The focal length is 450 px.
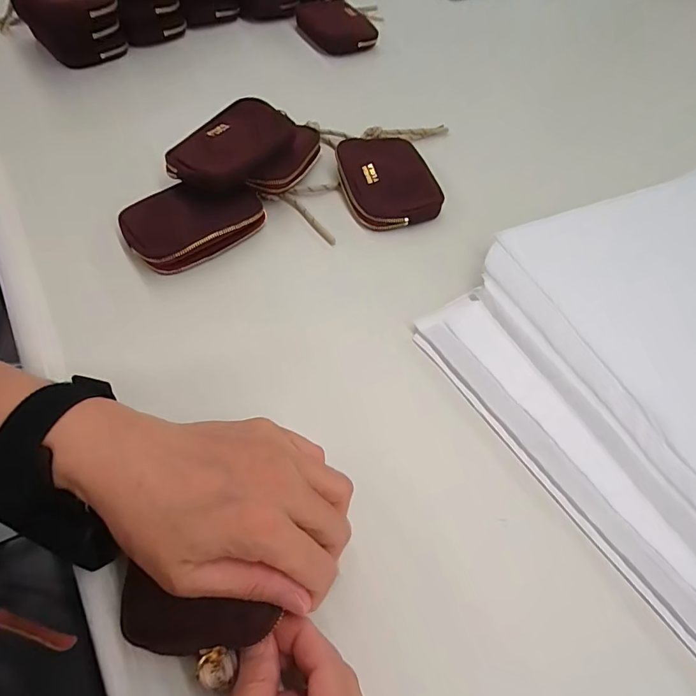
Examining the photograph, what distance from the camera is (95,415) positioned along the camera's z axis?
23.0 cm

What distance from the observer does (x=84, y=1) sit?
0.502 meters

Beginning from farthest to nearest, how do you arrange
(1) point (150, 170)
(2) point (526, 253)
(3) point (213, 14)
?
(3) point (213, 14)
(1) point (150, 170)
(2) point (526, 253)

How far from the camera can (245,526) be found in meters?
0.206

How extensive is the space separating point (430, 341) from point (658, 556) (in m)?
0.197

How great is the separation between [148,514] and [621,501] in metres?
0.279

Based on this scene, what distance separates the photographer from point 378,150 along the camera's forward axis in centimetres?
46.8

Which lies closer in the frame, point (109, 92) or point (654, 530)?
point (654, 530)

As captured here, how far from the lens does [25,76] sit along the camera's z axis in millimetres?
566

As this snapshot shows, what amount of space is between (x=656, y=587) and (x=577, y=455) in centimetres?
8.4

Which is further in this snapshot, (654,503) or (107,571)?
(654,503)

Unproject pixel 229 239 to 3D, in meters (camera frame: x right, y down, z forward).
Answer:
(-0.104, -0.095, 0.395)

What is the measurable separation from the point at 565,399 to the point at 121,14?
66.2cm

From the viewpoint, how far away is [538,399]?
0.326m

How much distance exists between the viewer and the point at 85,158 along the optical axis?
1.541 ft

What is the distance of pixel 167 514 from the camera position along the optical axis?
0.205 metres

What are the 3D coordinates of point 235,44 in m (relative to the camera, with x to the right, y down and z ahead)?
(-0.157, -0.424, 0.629)

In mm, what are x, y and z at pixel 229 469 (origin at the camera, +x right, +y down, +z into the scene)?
(-59, 61, 224)

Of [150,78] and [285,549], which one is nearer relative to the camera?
[285,549]

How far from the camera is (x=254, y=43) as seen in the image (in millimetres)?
634

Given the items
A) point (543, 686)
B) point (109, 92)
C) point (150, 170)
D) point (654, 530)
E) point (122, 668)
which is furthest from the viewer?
point (109, 92)

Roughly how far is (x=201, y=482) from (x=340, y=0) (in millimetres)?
731

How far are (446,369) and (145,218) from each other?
29.1cm
